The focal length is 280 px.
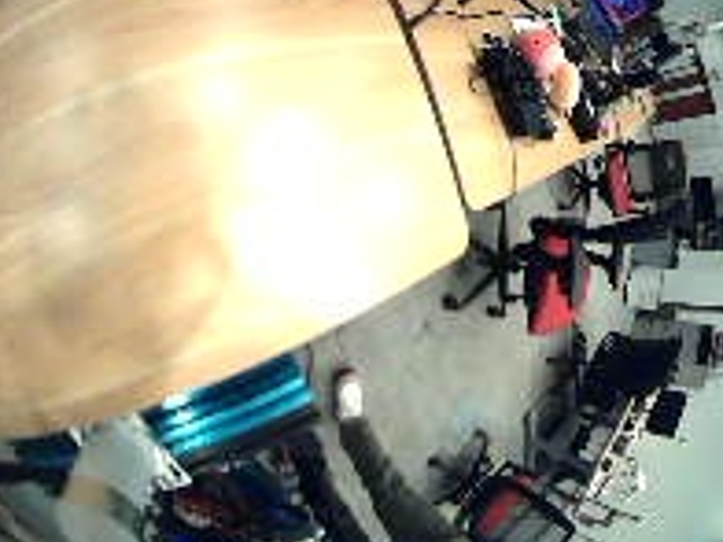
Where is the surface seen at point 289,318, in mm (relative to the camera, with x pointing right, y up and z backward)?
(-76, -53, -297)

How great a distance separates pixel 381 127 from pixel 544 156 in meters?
0.48

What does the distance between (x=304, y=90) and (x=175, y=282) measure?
0.798ft

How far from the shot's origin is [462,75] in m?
0.40

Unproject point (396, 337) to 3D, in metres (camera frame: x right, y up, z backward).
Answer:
(0.152, -0.296, -1.243)

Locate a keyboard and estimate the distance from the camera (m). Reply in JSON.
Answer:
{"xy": [510, 90], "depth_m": 0.401}

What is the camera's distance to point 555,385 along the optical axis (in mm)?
2106

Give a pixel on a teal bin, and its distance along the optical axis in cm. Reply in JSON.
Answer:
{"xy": [230, 407], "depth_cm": 35.7}

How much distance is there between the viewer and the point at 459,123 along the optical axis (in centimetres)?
41.3

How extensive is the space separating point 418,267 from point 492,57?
0.43 metres

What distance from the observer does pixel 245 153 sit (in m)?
0.25

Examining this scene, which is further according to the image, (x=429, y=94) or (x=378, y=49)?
(x=429, y=94)

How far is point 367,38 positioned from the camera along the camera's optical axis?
27.5 cm

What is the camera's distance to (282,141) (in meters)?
0.26

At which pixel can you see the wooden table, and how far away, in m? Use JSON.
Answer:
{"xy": [208, 167], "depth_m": 0.235}

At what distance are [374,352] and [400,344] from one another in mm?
129

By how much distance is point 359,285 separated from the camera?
0.33m

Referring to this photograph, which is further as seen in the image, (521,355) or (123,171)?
(521,355)

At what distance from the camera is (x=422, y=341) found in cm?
131.4

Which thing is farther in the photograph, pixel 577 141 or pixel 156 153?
pixel 577 141
